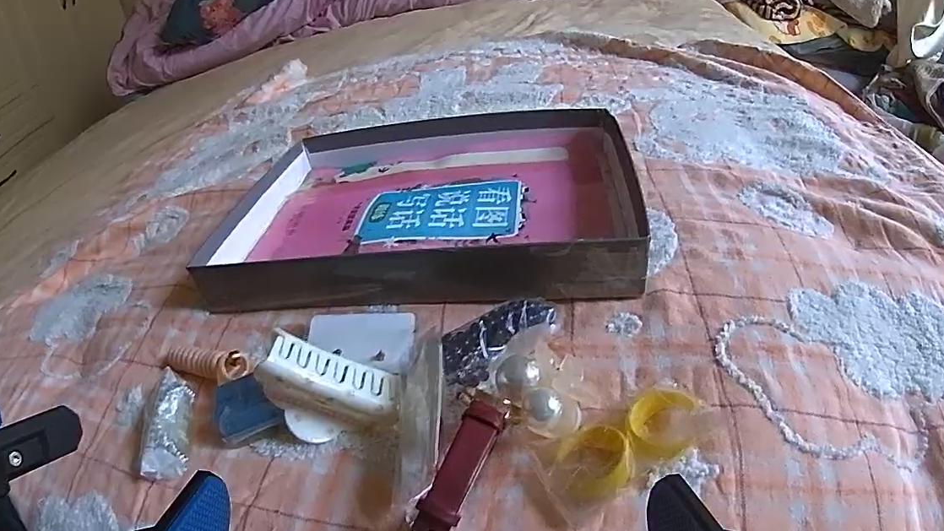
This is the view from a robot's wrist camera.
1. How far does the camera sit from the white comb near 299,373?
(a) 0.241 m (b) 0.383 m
(a) 0.241 m
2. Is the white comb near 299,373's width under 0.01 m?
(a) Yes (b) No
(b) No
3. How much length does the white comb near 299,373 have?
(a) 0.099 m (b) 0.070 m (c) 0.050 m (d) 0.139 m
(b) 0.070 m
